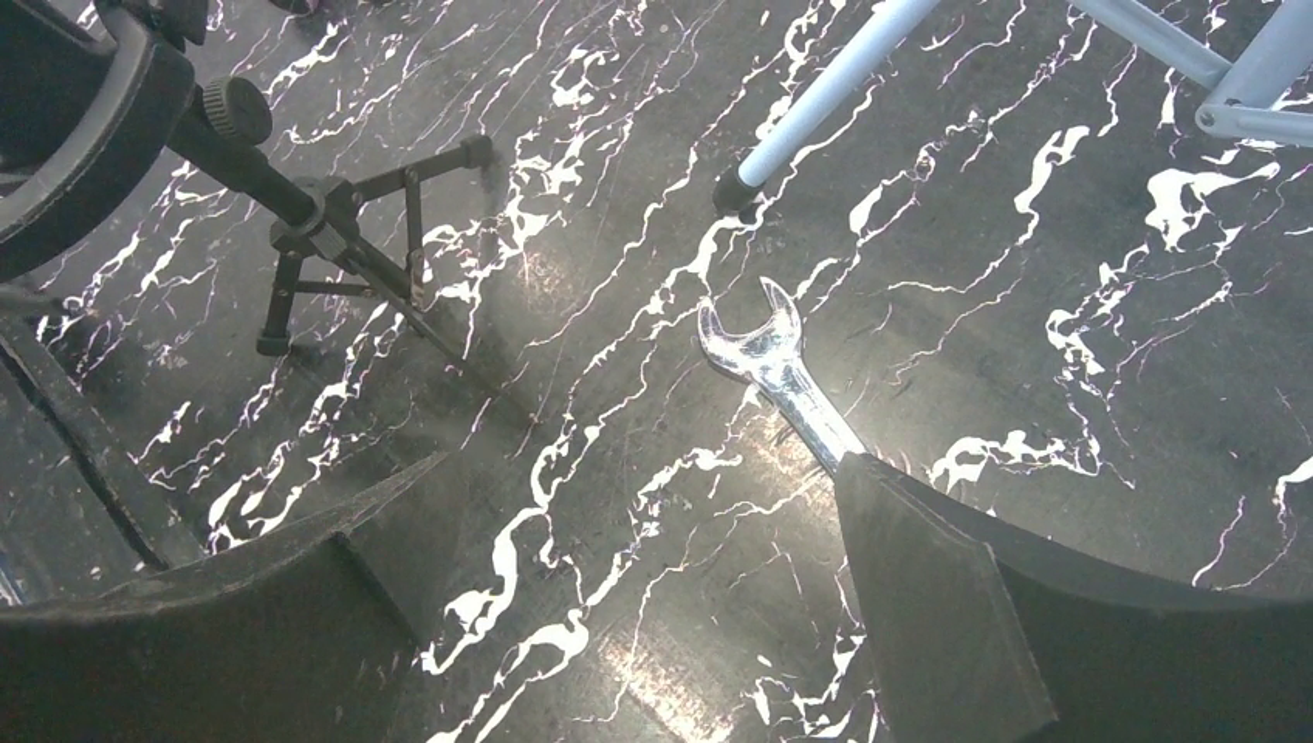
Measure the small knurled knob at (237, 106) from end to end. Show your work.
Physical span: about 2.1 cm
Opposite edges: (237, 78), (237, 141)
Span in the image = 141 - 78 = 63 px
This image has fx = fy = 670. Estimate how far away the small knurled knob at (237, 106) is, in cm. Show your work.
Depth = focal length * physical span / span in the image = 670 * 2.1 / 63 = 22.3 cm
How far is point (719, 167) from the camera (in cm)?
34.5
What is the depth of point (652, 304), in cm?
33.1
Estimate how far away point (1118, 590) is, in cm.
6.8
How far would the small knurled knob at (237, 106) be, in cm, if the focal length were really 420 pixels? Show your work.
Depth = focal length * physical span / span in the image = 420 * 2.1 / 63 = 14.0 cm
